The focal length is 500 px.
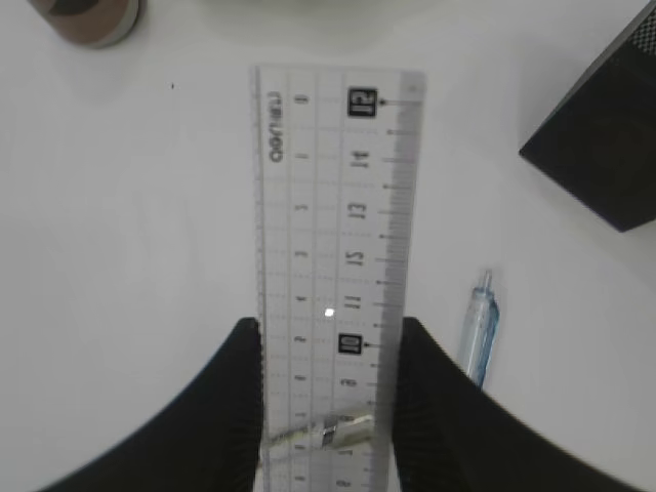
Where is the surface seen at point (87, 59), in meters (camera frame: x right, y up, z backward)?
(-0.150, 0.103, -0.314)

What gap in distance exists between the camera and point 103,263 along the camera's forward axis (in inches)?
11.21

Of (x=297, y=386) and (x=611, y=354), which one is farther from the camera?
(x=611, y=354)

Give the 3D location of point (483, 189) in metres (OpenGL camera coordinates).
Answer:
(0.087, 0.021, -0.287)

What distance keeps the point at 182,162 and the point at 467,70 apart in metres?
0.178

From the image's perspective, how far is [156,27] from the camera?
1.037ft

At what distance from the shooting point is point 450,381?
3.44 inches

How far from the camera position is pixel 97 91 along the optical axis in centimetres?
30.8

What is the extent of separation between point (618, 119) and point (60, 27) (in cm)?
29.2

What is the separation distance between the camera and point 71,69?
0.313 metres

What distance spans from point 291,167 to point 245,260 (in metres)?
0.194

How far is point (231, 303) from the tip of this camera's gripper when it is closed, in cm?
16.4

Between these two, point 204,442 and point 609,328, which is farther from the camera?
point 609,328

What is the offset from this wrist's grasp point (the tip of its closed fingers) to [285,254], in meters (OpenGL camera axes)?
(-0.008, 0.020, 0.020)

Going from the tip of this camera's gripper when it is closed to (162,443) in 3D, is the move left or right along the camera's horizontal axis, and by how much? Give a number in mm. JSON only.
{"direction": "left", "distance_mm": 22}

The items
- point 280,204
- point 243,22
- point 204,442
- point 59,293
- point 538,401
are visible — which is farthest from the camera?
point 243,22

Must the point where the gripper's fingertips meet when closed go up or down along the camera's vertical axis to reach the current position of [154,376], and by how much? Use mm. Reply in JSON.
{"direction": "down", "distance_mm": 53}

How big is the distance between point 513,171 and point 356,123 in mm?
221

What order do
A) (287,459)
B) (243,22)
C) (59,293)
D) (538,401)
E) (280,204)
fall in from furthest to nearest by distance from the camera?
(243,22), (59,293), (538,401), (287,459), (280,204)

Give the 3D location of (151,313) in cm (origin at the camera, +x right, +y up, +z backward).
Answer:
(-9.8, -4.7, -27.6)

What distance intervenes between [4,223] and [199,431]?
0.912 feet

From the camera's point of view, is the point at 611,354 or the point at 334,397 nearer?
the point at 334,397

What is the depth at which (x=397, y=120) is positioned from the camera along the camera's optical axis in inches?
3.62

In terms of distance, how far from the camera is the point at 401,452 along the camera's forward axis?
0.104 meters

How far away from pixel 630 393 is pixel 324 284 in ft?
0.760

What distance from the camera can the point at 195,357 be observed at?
0.268 metres

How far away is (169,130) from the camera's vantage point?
30.1cm
